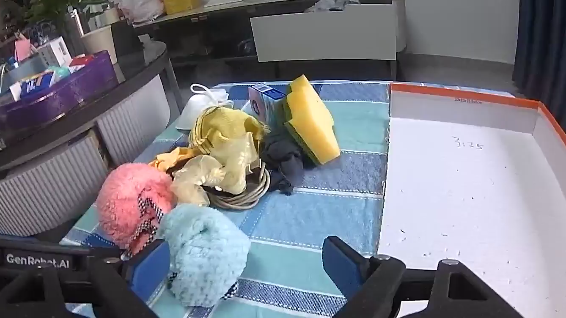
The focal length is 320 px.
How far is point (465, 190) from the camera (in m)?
0.254
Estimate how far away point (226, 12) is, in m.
1.368
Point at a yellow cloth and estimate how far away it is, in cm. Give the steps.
Location: (219, 124)
Edge pixels: (191, 131), (266, 127)
Size in the image = √((266 - 191)² + (131 - 127)²) = 75 px
Real size ≈ 8.8 cm
Distance = focal length · real size / size in the image = 320 · 8.8 / 75 = 37.5 cm
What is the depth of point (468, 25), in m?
1.228
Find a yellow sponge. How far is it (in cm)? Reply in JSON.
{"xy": [308, 124], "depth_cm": 30.6}
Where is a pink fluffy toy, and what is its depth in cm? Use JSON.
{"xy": [134, 196], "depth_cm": 26.0}
